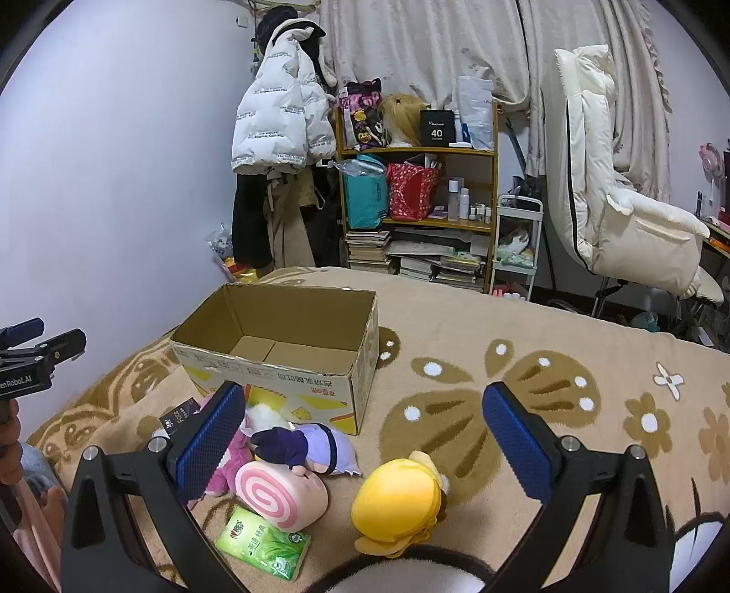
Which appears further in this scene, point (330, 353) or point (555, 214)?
point (555, 214)

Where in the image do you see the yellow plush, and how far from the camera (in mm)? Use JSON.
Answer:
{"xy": [396, 502], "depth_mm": 198}

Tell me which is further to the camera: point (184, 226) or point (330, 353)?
point (184, 226)

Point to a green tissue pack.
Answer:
[263,550]

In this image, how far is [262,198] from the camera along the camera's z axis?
1150mm

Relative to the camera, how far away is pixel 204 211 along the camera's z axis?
1.196 metres

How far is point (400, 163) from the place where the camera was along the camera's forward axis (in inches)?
43.76

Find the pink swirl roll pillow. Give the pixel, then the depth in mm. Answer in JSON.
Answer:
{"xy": [281, 495], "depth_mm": 190}

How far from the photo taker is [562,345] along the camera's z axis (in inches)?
15.92

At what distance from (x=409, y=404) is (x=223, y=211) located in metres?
1.378

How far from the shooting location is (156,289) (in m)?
1.059

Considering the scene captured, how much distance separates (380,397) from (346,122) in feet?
3.770

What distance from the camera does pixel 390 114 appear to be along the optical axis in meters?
1.038

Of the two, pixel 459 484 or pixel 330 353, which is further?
pixel 330 353

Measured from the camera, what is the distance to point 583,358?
368mm

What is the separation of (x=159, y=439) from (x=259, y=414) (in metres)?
0.250

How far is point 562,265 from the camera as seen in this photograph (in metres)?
1.184

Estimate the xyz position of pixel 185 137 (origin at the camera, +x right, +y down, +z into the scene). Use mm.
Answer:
(-855, -788, 974)

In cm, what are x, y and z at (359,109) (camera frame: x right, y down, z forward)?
(-1.7, -82.1, 99.3)

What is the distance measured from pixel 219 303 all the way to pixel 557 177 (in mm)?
961
